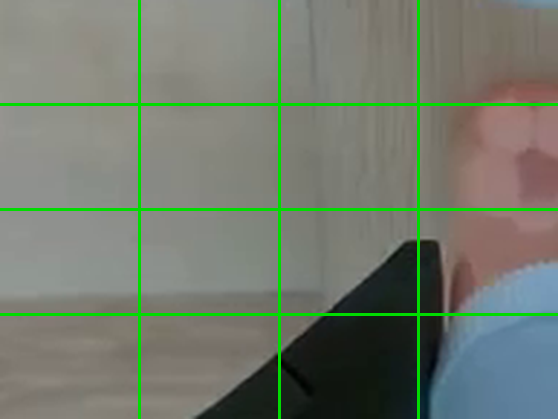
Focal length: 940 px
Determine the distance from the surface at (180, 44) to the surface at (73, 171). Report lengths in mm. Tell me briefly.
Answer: About 38 mm, straight-line.
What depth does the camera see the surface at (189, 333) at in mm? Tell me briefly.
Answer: 224 mm from the camera.
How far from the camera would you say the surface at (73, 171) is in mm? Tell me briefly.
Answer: Somewhere near 208 mm.
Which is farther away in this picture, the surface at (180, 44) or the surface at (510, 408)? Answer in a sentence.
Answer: That's the surface at (180, 44).
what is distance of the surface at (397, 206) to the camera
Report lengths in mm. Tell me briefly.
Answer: Somewhere near 144 mm.
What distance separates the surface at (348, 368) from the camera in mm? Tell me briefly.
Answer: 75 mm, roughly.
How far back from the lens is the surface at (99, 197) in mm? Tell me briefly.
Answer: Maybe 210 mm.
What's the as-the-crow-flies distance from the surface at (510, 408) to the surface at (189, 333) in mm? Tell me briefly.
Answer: Estimated: 148 mm.
